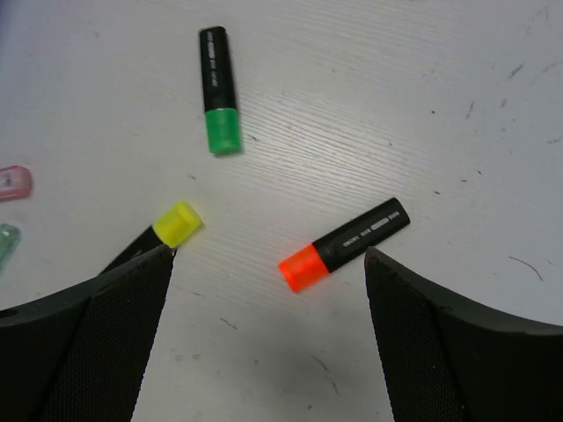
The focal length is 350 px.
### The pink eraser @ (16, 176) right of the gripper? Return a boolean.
False

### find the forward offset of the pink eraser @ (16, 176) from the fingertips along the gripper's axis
That'd be 5.4 inches.

